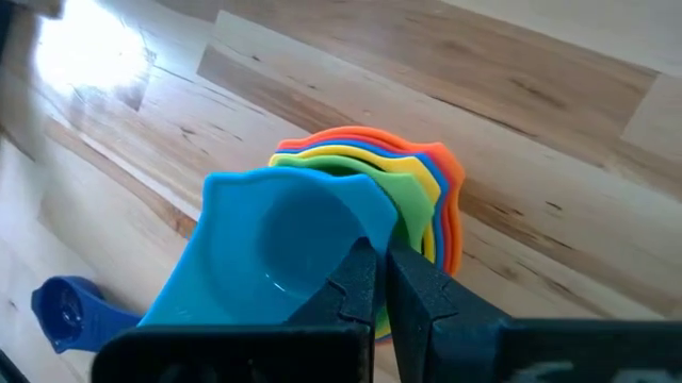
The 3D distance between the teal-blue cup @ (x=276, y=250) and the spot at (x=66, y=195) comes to two hundred sixty-three millimetres.
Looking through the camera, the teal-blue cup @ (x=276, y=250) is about one hundred twenty-two millimetres away.
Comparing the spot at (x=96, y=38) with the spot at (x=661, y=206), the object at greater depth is the spot at (x=96, y=38).
